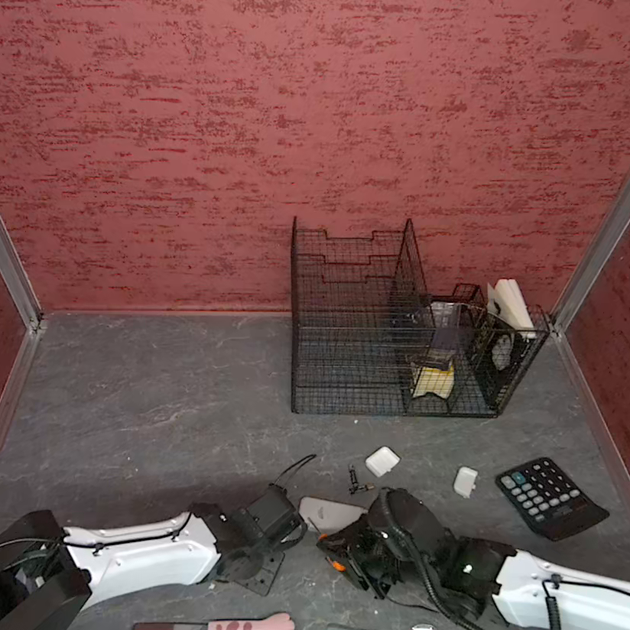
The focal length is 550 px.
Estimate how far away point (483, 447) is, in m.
1.03
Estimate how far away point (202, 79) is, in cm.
87.3
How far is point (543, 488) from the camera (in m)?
0.95
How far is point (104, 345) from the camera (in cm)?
118.4
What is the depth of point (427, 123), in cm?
92.9
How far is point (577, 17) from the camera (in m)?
0.81
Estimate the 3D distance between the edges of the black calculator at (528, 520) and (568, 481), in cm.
10.8
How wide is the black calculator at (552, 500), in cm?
13.7
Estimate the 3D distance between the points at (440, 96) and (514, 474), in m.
0.65
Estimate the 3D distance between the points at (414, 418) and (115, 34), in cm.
81.8
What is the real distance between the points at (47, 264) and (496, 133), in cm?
90.7
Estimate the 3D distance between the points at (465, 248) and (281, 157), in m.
0.43
